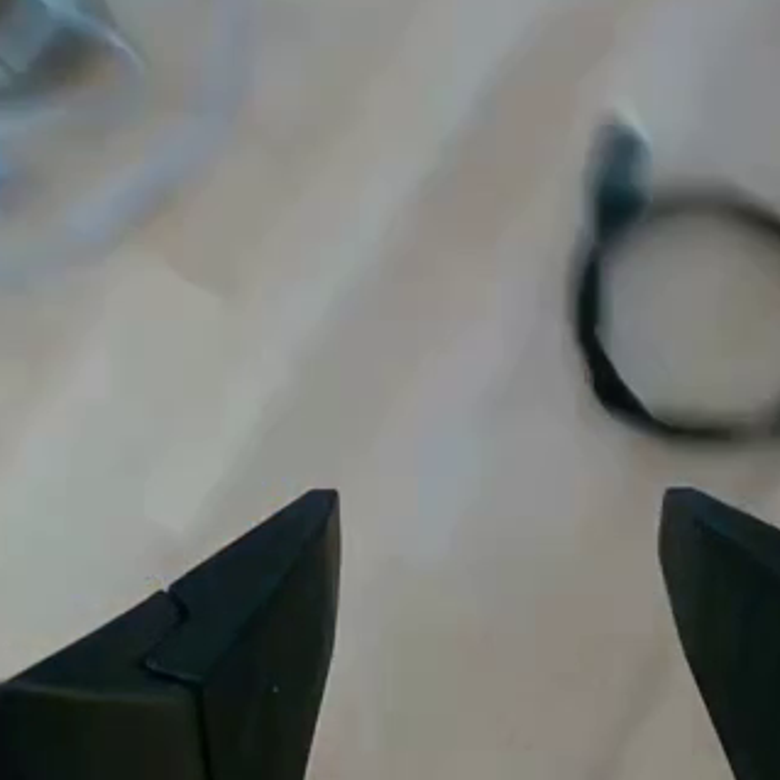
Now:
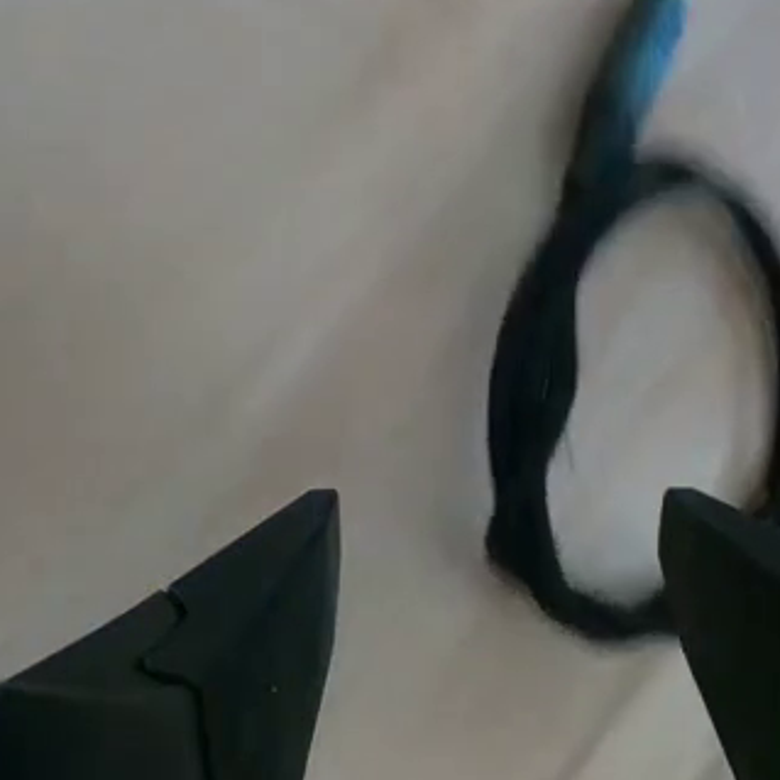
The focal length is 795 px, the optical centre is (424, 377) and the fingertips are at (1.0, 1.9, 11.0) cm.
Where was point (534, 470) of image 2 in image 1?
[607, 367]
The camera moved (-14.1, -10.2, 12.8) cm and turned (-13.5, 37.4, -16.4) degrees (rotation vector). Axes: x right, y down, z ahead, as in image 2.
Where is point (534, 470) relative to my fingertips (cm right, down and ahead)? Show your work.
Same point in image 1: (607, 367)
Lens distortion: small
Corrected for the turn = (607, 367) rotated by (13.5, -37.4, 16.4) degrees = (91, 140)
Shift in x = 91 - 534 = -443 px
Pixels from centre = 91 - 424 = -333 px
Depth = (focal length * move right - pixels from centre * move ahead) / shift = (795 * (-14.1) - (-333) * 12.8) / (-443) = (-11209.5 - (-4262.4)) / (-443) = -6947.1 / (-443) = 15.7 cm
Right of the camera = (x - centre x) * depth / focal length = (534 - 424) * 15.7 / 795 = 2.2 cm
Down from the camera = (y - centre y) * depth / focal length = (470 - 377) * 15.7 / 795 = 1.8 cm
Offset = (right, down, depth) - fingertips = (2.2, 1.8, 15.7) - (1.0, 1.9, 11.0) = (1.2, -0.1, 4.7) cm
Between the fingers? no
